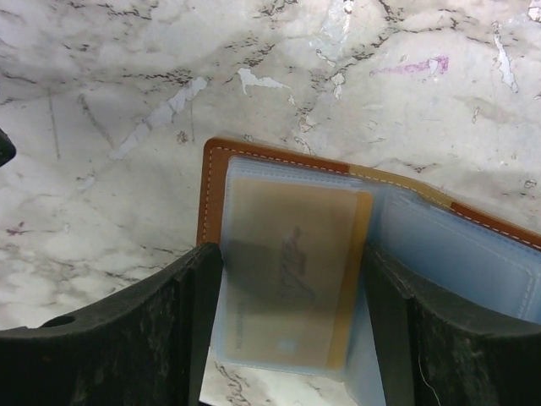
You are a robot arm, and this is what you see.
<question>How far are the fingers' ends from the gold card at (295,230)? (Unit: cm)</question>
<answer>About 1.3 centimeters.</answer>
